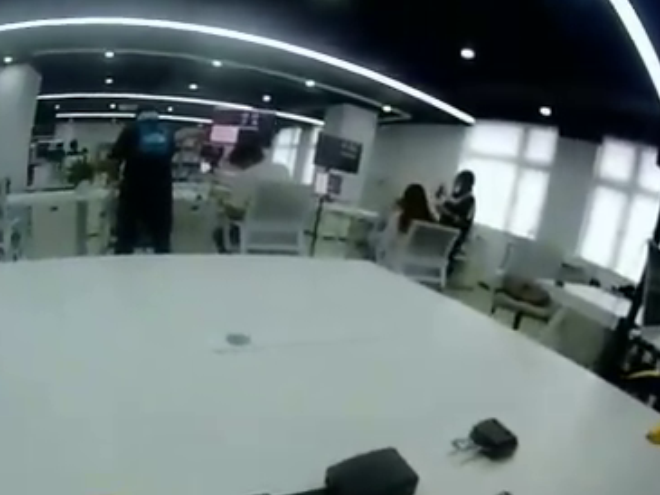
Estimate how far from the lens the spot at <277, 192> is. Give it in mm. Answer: 2855mm
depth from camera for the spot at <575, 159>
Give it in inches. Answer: 159.1in
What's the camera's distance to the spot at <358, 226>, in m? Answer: 4.851m
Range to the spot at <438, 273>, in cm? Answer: 367.7cm
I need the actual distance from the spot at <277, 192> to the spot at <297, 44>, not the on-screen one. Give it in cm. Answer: 250.2cm
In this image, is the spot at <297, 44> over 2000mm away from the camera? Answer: Yes
